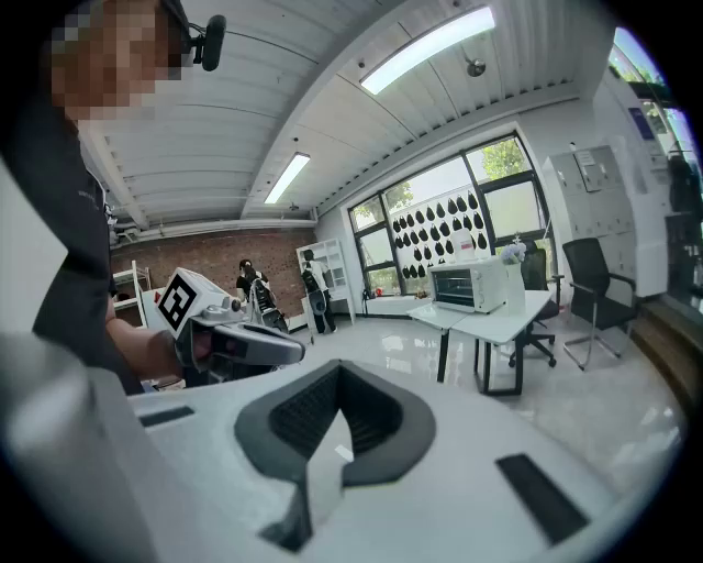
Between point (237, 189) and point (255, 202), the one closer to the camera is point (237, 189).
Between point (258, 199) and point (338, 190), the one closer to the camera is point (258, 199).
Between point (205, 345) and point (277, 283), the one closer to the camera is point (205, 345).
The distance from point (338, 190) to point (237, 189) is 2.1 meters.
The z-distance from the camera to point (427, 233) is 2.7 meters.
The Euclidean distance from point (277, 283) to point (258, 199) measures 1.9 meters.
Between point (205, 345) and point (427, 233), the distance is 3.2 meters.
